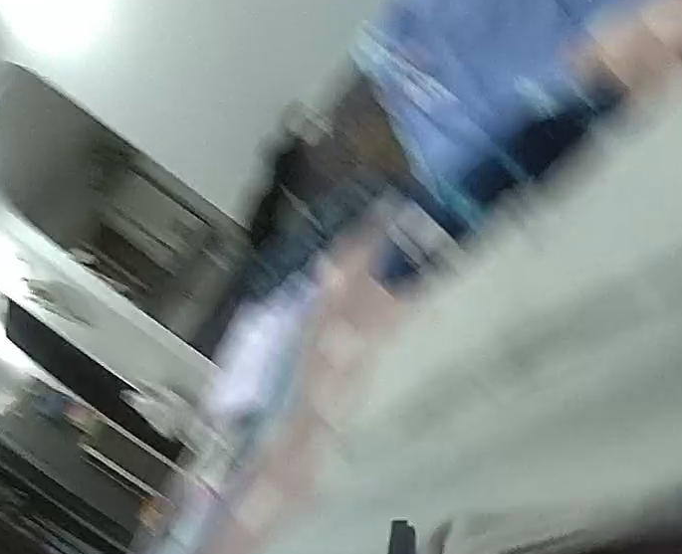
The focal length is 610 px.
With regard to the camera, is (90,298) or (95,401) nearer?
(90,298)

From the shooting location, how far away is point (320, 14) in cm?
164.4

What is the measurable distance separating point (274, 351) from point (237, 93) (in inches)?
43.77

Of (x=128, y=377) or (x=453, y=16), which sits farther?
(x=128, y=377)

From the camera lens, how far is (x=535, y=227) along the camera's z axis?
52.7 cm

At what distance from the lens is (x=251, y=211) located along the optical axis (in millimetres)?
1944

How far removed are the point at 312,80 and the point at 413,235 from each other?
3.920ft

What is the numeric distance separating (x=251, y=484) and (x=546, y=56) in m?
0.98

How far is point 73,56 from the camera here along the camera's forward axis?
7.064ft

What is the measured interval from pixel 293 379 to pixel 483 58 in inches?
31.20

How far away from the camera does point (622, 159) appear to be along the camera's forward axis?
1.452 feet

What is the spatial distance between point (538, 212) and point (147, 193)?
170.17 inches

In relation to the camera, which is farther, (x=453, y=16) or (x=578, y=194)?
(x=453, y=16)

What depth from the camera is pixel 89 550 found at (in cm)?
486.4

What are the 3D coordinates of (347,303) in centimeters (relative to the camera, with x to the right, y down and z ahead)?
(1.2, 4.6, 106.5)

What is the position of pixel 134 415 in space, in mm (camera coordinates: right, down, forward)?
(-1557, 972, 4295)

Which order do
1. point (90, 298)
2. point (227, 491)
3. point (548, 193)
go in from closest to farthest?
point (548, 193)
point (227, 491)
point (90, 298)

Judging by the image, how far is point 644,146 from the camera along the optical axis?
42.2 centimetres

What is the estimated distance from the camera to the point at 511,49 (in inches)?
47.33

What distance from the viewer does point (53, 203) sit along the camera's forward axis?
393.5 centimetres

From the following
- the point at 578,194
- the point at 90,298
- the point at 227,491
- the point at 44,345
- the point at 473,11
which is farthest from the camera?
the point at 44,345

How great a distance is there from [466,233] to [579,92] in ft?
0.68

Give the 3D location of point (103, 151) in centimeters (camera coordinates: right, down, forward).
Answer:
(-183.3, -100.5, 439.7)
